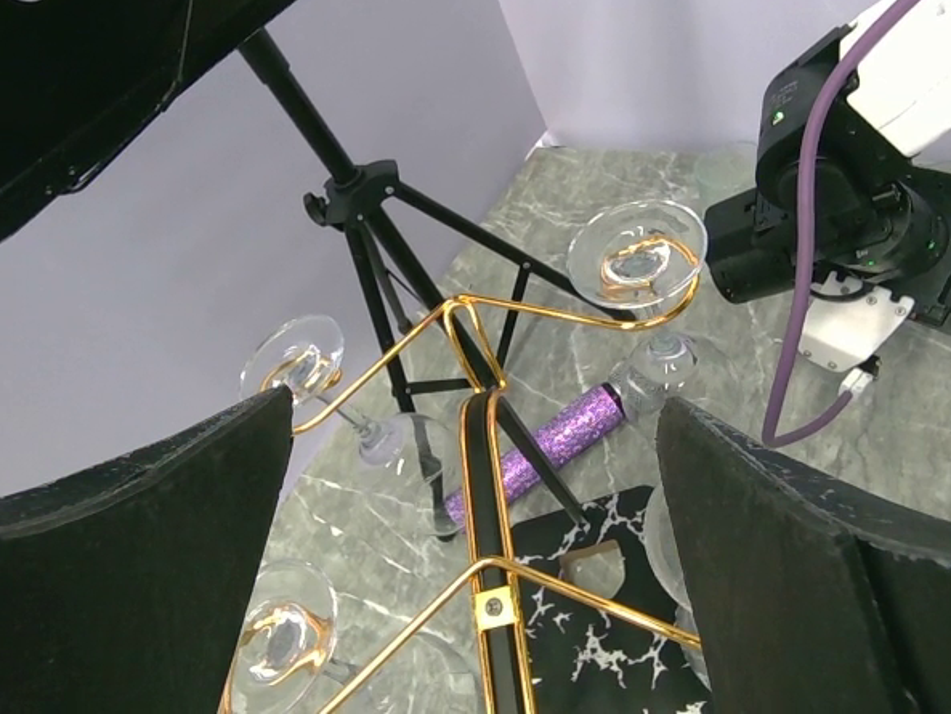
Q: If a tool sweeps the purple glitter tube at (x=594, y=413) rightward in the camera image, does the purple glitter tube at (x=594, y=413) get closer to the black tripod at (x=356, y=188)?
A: no
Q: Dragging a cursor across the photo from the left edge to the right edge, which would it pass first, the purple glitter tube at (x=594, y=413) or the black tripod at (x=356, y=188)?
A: the black tripod
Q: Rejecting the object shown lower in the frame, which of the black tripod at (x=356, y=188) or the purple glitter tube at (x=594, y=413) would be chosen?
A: the black tripod
